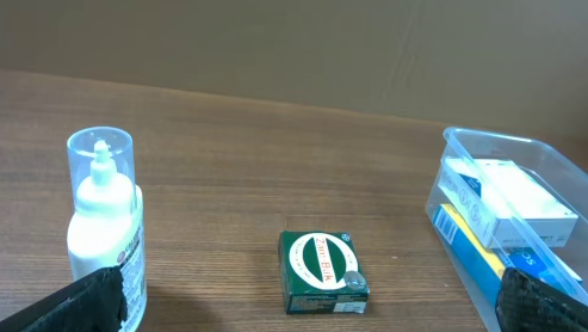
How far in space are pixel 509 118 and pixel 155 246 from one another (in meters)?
0.651

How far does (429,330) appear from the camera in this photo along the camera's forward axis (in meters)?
0.299

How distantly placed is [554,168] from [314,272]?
0.934ft

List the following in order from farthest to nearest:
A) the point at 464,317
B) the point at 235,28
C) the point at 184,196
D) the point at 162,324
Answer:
1. the point at 235,28
2. the point at 184,196
3. the point at 464,317
4. the point at 162,324

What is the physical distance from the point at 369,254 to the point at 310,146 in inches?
7.72

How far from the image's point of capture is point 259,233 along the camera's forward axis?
36.1 cm

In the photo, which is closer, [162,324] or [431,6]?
[162,324]

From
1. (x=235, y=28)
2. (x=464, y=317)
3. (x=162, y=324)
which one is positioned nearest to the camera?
(x=162, y=324)

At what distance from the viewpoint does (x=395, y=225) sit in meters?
0.405

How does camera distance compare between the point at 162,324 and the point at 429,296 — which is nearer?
the point at 162,324

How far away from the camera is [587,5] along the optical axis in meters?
0.584

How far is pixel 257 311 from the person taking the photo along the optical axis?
0.290 m

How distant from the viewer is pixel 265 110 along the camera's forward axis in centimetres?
58.8

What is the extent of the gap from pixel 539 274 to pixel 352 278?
0.163 metres

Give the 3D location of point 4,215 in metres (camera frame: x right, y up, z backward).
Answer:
(-0.237, -0.040, -0.329)

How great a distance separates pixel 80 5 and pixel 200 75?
0.585 ft

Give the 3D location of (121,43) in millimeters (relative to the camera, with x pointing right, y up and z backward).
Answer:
(-244, 173, -553)

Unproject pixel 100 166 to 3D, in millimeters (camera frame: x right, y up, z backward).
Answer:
(-95, 0, -196)

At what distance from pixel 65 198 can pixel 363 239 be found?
27.6 centimetres

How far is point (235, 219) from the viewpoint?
372 mm

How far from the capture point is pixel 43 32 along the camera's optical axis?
53.4 cm

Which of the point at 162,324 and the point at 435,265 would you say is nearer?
the point at 162,324

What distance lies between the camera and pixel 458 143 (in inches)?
14.65
